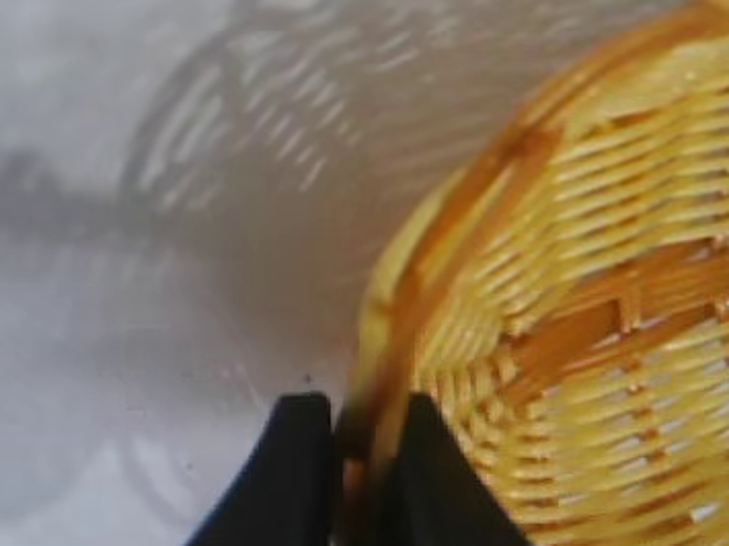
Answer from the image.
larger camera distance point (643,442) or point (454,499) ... point (643,442)
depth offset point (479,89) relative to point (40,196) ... 1.6 inches
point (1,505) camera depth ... 6.5 inches
